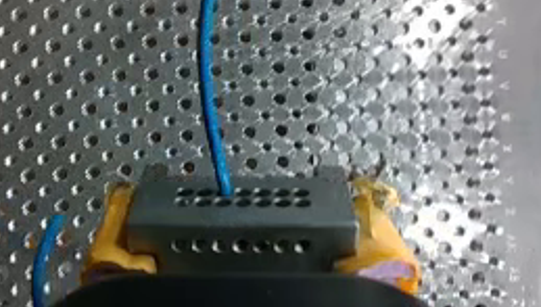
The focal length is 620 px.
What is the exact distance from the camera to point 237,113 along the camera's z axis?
1.302 ft

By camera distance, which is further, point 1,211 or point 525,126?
point 525,126

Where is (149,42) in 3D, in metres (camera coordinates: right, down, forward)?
(-0.077, -0.070, 0.397)

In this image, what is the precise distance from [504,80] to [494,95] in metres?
0.01

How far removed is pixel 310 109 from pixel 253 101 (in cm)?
3.6

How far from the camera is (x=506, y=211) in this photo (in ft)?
1.33

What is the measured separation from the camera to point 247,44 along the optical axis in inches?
15.67

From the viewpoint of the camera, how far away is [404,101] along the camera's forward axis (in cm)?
40.4

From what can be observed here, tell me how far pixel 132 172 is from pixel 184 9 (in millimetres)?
109

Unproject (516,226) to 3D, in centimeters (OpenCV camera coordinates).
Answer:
(15.7, 4.7, 40.7)

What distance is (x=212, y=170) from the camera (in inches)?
15.50

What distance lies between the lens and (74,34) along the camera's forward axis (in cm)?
39.0

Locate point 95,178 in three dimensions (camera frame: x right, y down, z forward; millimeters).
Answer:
(-111, 16, 389)

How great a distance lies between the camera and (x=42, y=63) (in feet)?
1.28

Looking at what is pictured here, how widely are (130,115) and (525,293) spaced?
27.5cm

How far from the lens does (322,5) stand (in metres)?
0.40

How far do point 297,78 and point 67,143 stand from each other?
151 millimetres

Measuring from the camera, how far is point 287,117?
399 mm
